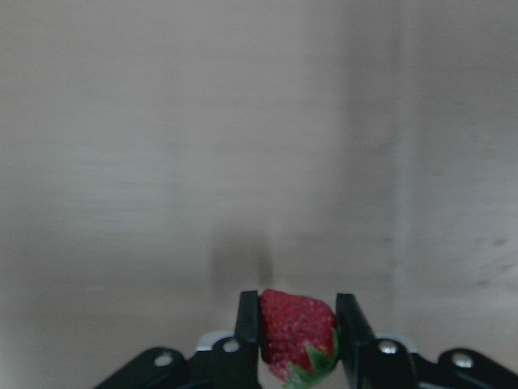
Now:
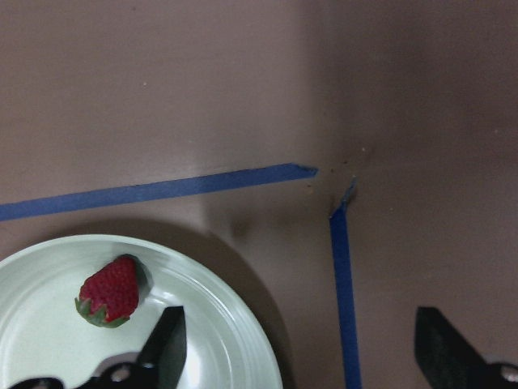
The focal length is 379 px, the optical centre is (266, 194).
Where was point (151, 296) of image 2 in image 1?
out of view
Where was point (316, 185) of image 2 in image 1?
out of view
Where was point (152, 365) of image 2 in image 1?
on the gripper
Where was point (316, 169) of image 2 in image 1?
out of view
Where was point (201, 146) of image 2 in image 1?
out of view
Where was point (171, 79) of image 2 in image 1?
out of view
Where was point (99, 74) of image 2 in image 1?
out of view
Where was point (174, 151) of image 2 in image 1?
out of view
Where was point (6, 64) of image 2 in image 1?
out of view
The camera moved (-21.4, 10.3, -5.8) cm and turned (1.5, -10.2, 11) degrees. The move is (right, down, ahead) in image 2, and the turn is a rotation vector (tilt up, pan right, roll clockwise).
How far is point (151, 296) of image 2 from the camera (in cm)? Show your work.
Same point in image 1: out of view, so can't triangulate
Depth ≈ 22.3 cm
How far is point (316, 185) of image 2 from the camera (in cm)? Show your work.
Same point in image 1: out of view, so can't triangulate
Depth ≈ 21.9 cm
